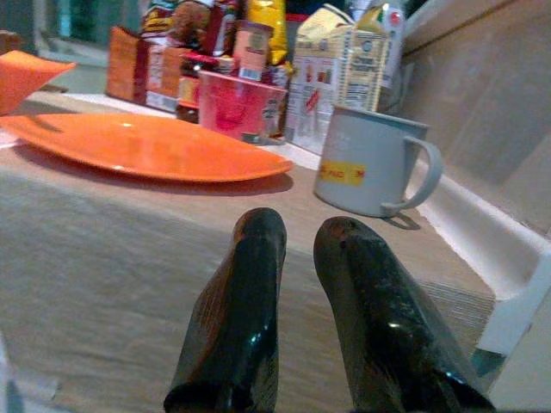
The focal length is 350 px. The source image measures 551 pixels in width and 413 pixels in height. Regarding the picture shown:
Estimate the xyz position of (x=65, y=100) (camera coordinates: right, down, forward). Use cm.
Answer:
(-31.2, -15.1, 51.7)

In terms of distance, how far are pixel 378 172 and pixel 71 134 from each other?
0.867 ft

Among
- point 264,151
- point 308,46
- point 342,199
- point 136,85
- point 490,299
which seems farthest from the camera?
point 136,85

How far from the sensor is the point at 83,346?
0.876ft

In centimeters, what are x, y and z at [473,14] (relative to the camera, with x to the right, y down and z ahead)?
(20.9, -19.8, 36.7)

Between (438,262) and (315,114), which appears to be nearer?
(438,262)

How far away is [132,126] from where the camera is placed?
38.5cm

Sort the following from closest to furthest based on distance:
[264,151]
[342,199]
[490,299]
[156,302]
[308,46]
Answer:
[490,299] < [156,302] < [342,199] < [264,151] < [308,46]

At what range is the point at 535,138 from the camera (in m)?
0.230

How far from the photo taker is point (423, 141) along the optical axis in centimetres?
25.6

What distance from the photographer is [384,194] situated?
0.278 meters

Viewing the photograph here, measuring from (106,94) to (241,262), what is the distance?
71.2cm

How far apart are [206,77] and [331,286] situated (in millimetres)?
444

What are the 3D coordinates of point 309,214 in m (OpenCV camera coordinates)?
(0.025, 0.010, 0.262)

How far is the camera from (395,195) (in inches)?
11.13

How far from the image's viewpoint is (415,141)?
25.8cm

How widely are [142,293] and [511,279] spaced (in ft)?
0.759

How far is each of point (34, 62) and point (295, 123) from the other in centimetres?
37.3

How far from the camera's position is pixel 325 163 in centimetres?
29.8

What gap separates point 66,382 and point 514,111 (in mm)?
419

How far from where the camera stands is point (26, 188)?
0.218 meters

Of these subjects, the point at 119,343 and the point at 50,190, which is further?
the point at 119,343
